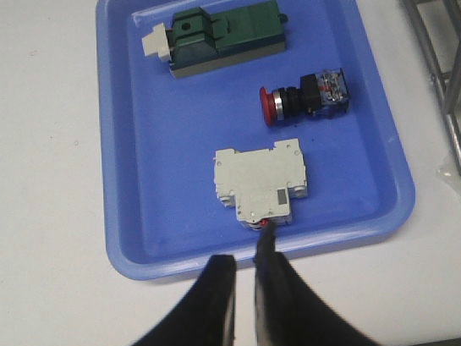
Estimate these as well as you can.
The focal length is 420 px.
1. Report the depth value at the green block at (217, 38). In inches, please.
15.3 inches
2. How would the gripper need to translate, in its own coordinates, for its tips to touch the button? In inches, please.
2.2 inches right, 0.7 inches up, 10.4 inches forward
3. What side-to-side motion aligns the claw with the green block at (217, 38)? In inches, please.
0.8 inches left
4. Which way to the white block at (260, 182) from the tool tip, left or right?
right
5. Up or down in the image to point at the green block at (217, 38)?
up
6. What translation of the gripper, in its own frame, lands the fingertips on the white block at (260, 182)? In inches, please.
0.7 inches right, 1.7 inches down, 8.6 inches forward
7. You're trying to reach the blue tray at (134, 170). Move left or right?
left
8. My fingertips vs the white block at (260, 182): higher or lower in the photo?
lower
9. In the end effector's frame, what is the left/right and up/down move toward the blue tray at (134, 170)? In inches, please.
3.9 inches left, 2.0 inches down
